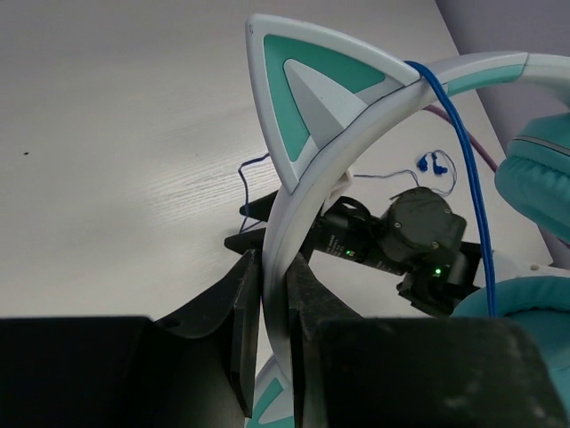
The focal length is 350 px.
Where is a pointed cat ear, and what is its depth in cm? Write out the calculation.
Pixel: (317, 76)
Edges: (251, 18), (347, 126)
Size in pixels = sqrt((347 - 251)^2 + (126 - 18)^2) = 144 px
Actual size ≈ 4.1 cm
Distance from the camera = focal length * actual size / size in pixels = 350 * 4.1 / 144 = 10.0 cm
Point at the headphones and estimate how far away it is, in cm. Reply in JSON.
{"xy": [331, 93], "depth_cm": 10.4}
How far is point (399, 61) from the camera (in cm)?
10.1
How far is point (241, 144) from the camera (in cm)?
53.3
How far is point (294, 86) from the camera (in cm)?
10.3
